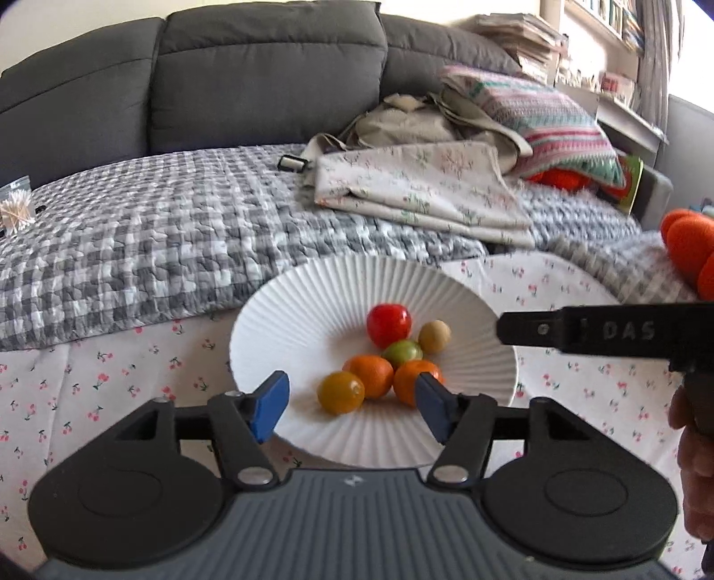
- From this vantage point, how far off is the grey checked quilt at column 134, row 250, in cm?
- 28.5cm.
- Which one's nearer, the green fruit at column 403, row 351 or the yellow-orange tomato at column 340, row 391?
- The yellow-orange tomato is closer.
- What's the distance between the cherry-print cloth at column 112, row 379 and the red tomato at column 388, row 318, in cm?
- I'd say 24.6cm.
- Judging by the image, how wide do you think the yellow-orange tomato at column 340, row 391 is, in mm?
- Approximately 30mm.
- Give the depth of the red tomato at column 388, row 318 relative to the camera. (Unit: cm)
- It's 26.6cm away.
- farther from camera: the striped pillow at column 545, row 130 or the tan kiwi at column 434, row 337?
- The striped pillow lies farther out.
